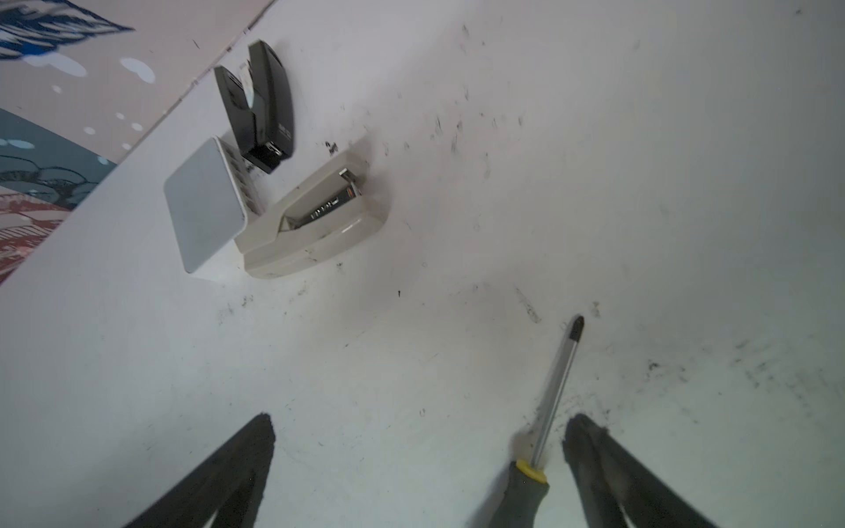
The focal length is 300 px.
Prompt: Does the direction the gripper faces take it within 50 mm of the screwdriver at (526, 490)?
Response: Nope.

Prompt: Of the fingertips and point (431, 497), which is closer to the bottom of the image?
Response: Point (431, 497) is closer to the bottom edge than the fingertips.

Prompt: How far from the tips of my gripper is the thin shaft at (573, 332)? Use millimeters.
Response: 105 mm from the fingertips.

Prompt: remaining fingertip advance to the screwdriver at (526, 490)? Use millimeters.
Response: 18 mm in the pointing direction.

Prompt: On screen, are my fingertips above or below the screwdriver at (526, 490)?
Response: The fingertips appear above the screwdriver at (526, 490) in the camera image.

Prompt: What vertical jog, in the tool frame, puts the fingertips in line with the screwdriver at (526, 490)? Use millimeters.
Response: It's 65 mm down in the gripper's frame.

